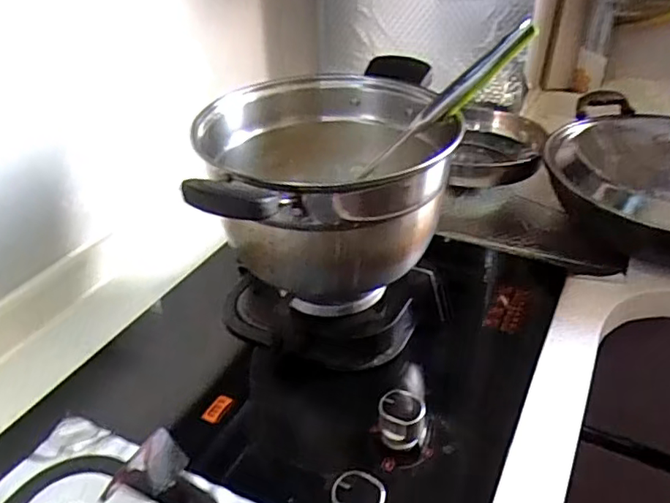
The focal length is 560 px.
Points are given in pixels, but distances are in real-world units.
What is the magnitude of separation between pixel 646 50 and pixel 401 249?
884 mm

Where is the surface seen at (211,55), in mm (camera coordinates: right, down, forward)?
(-322, -510, 1473)

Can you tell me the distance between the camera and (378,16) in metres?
1.202

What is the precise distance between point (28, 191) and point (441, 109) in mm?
513

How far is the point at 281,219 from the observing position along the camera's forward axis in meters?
0.534

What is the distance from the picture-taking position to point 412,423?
20.64 inches

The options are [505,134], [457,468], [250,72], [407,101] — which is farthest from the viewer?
[250,72]

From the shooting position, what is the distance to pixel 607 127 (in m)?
0.945

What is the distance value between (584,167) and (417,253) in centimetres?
38.8

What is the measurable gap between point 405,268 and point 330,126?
262mm

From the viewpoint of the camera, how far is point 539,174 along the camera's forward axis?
0.999 metres

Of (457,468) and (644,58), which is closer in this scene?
(457,468)

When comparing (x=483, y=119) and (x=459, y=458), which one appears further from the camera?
(x=483, y=119)

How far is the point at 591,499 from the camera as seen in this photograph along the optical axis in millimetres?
1273

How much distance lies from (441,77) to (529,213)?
15.27 inches

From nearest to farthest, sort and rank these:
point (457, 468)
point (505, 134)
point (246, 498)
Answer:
1. point (246, 498)
2. point (457, 468)
3. point (505, 134)

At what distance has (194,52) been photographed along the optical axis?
4.742 ft

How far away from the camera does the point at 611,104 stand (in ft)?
3.408

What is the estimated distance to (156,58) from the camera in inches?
56.71

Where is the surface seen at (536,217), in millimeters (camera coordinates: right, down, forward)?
(377, -64, 1057)

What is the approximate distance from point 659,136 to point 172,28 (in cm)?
103.2

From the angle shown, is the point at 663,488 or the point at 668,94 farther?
the point at 663,488

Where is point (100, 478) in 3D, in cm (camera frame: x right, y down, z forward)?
(-21.3, 20.7, 51.4)
